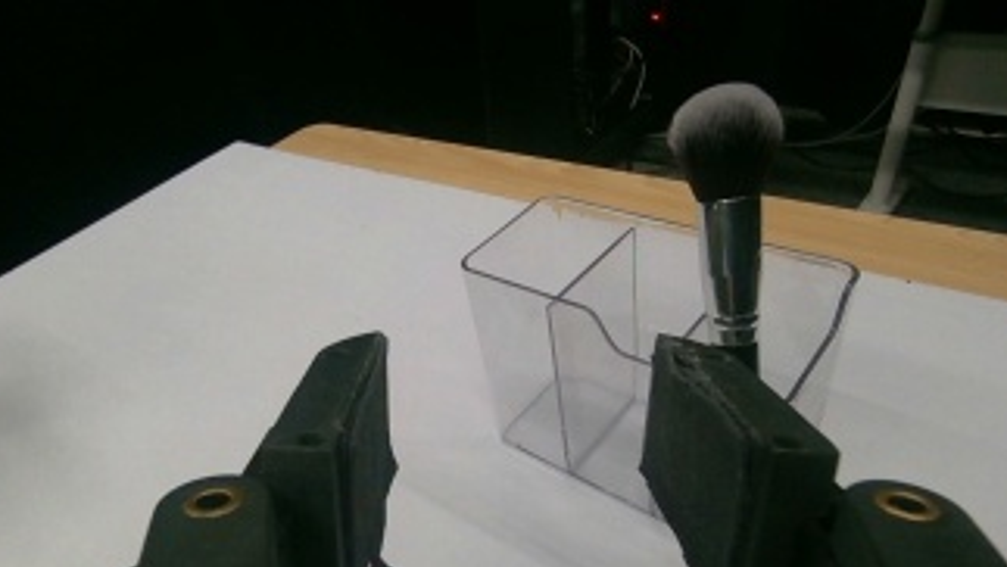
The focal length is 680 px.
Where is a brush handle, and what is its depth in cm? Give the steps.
Position in the image: (731, 216)
Edge pixels: (703, 272), (759, 272)
Size in pixels = 759 - 703 = 56 px
Actual size ≈ 1.8 cm
Distance from the camera = focal length * actual size / size in pixels = 680 * 1.8 / 56 = 21.9 cm
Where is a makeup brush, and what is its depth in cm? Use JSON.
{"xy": [727, 129], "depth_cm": 21.4}
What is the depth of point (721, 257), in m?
0.231
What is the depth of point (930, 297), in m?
0.351
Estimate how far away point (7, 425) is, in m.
0.408
